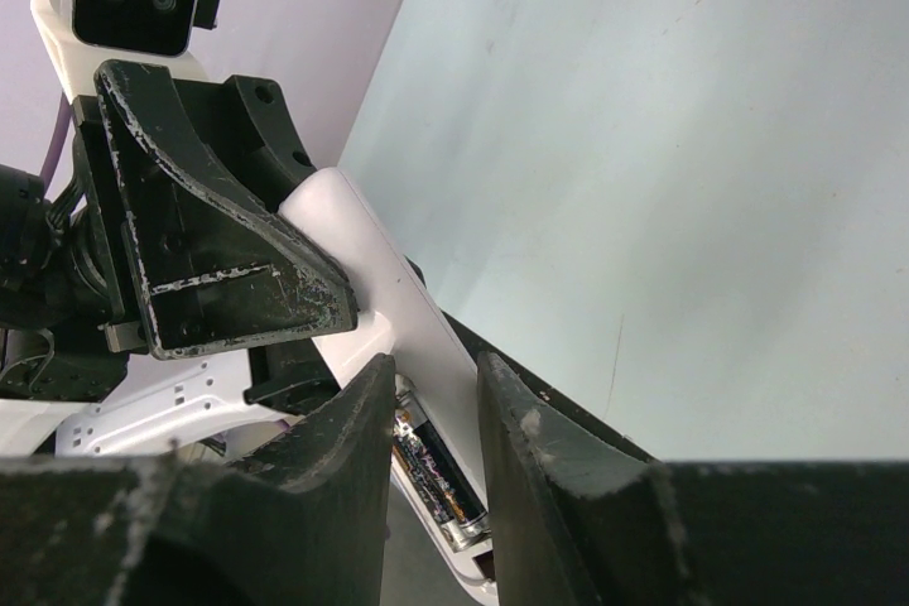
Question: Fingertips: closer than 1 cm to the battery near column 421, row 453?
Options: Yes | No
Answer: No

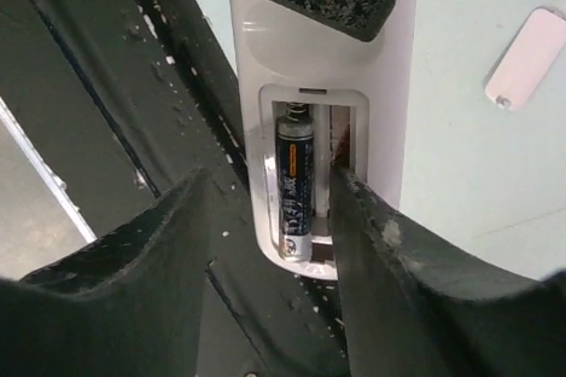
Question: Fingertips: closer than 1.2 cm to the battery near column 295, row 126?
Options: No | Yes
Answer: No

